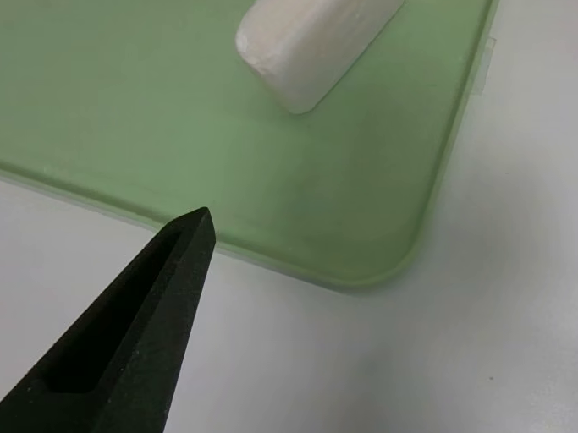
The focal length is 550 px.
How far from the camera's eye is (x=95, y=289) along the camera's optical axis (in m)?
0.305

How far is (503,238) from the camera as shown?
0.801 ft

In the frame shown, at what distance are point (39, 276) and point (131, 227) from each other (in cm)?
5.9

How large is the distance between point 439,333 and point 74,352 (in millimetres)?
193

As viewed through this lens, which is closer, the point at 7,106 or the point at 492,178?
the point at 492,178

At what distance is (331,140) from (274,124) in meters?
0.032

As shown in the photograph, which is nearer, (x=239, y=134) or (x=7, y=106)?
(x=239, y=134)

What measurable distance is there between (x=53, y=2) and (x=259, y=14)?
0.566 ft

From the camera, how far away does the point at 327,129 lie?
0.280 m

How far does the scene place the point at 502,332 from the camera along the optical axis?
23.6 centimetres

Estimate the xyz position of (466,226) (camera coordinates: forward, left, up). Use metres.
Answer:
(0.251, -0.084, -0.004)

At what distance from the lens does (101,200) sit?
0.313m

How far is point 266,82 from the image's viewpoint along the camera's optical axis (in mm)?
245

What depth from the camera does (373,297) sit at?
0.258m

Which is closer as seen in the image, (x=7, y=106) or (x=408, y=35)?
(x=408, y=35)

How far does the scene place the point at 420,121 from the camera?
0.266 m

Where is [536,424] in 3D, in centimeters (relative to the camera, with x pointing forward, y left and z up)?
(22.3, -10.9, -9.2)

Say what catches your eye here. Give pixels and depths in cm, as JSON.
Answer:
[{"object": "white block", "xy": [322, 19], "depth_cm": 23.2}]
